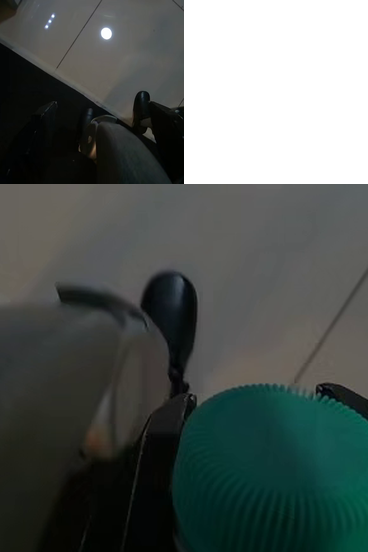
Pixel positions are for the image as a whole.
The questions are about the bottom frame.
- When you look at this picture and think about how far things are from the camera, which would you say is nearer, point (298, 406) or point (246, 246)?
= point (298, 406)
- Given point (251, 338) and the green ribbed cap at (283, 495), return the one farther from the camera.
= point (251, 338)
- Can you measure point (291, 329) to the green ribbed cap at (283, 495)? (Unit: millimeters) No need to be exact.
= 591
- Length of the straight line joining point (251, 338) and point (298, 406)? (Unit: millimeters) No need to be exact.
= 574
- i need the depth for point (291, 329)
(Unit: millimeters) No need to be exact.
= 638
